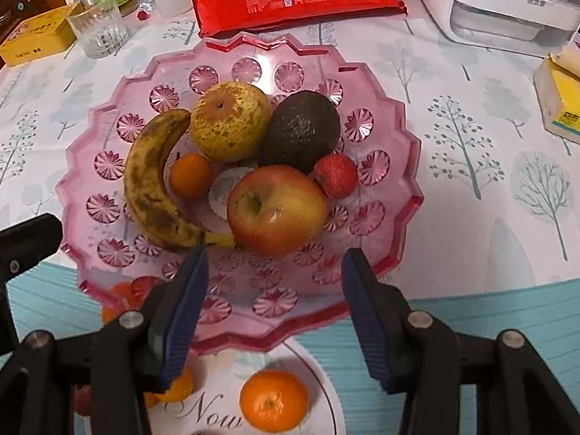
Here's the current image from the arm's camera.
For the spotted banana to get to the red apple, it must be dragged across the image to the right.
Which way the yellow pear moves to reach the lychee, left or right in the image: right.
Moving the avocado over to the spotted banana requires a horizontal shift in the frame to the left.
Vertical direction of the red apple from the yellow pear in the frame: down
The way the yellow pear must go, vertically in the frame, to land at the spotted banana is down.
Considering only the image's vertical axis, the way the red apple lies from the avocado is down.
